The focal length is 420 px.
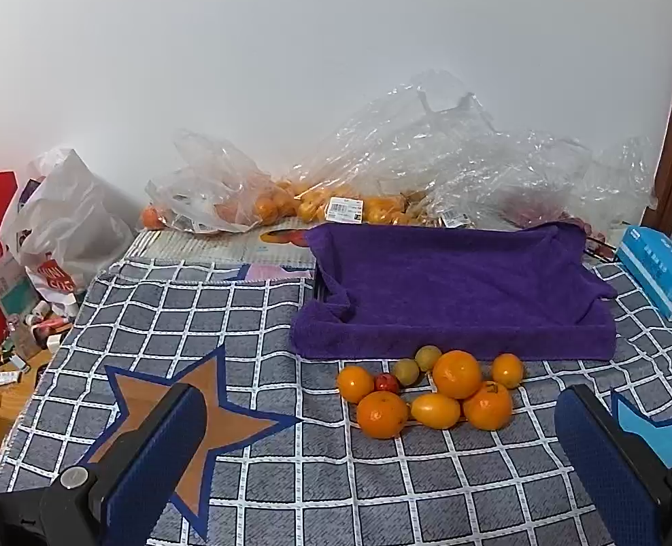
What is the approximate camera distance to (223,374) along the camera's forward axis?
376 mm

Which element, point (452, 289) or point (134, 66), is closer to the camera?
point (452, 289)

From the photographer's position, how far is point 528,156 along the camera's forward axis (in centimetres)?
47.3

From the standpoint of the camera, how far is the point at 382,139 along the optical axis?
1.945 feet

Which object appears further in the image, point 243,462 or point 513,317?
point 513,317

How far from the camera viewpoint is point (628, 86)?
1.857ft

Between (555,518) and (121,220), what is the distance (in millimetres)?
745

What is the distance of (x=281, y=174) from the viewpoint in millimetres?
672

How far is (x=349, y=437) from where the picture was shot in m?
0.33

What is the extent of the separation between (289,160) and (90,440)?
20.25 inches

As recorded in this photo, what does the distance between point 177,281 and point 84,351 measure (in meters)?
0.15

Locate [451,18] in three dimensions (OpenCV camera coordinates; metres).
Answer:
(0.166, -0.391, 0.535)

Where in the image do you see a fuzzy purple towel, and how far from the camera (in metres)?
(457, 285), 0.498 metres

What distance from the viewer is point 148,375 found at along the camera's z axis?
36.6cm

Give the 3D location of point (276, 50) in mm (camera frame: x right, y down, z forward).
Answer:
(-98, -337, 570)

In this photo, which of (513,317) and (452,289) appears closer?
(513,317)

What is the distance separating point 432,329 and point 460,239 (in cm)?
20.9

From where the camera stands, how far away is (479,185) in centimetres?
56.6
